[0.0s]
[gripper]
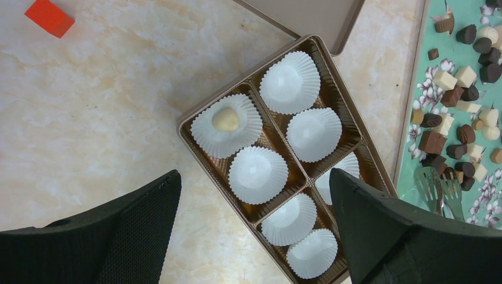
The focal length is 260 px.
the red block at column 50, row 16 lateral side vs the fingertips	left
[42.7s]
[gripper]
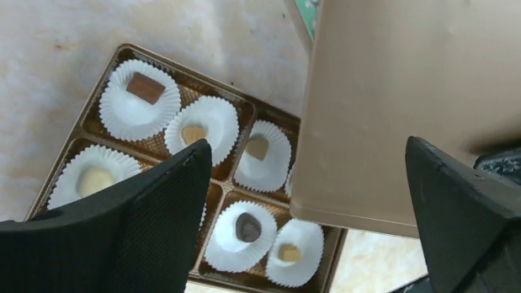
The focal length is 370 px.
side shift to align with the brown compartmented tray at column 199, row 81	0.122m to the left
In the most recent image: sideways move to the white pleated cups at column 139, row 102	0.185m to the left
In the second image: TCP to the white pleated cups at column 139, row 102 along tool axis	0.170m
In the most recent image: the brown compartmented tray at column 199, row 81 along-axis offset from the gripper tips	0.194m
